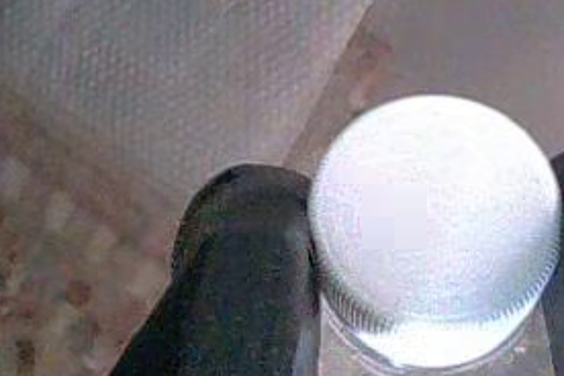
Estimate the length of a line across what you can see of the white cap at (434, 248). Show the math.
Physical span: about 3.0 cm
Edge pixels: (434, 97), (434, 366)
Span in the image = 366 - 97 = 269 px
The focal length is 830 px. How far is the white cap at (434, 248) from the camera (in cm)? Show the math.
Depth = focal length * physical span / span in the image = 830 * 3.0 / 269 = 9.3 cm
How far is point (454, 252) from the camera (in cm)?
8.7
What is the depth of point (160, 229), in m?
0.724
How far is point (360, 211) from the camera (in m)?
0.089
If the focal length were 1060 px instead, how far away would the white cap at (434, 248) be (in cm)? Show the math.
Depth = focal length * physical span / span in the image = 1060 * 3.0 / 269 = 11.8 cm
